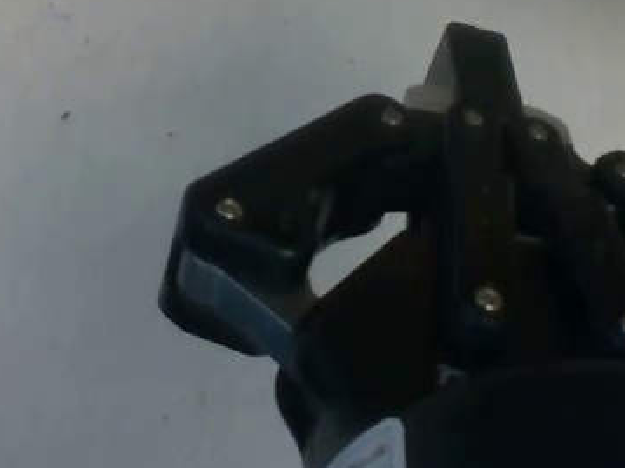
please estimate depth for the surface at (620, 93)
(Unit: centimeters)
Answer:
39.8 centimeters.
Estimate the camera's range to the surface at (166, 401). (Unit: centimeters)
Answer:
44.1 centimeters.
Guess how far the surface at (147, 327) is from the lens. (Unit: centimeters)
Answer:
42.4 centimeters.
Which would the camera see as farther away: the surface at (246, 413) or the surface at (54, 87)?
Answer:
The surface at (246, 413).
